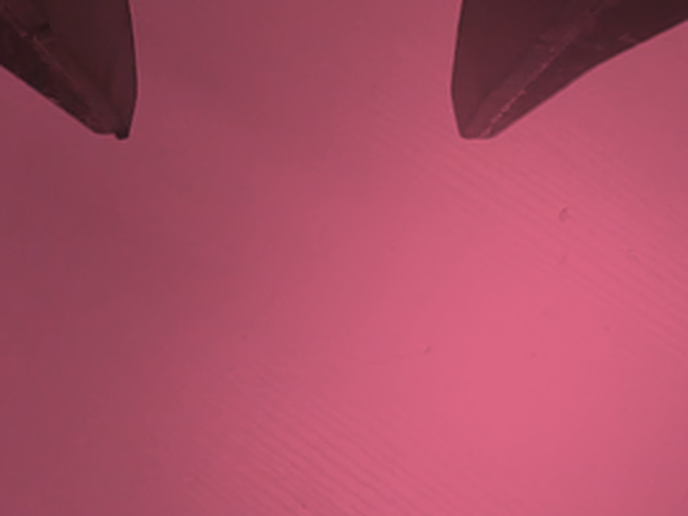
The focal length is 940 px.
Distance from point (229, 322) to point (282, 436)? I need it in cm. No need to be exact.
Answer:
4 cm
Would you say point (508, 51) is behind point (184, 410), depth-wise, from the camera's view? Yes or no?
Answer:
no
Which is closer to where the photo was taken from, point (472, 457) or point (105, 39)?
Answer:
point (105, 39)
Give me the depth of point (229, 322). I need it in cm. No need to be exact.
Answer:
32 cm
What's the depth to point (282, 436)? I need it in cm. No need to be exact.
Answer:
31 cm
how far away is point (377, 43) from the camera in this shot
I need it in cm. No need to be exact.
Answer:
33 cm
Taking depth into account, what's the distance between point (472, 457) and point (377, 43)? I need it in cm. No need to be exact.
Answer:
15 cm
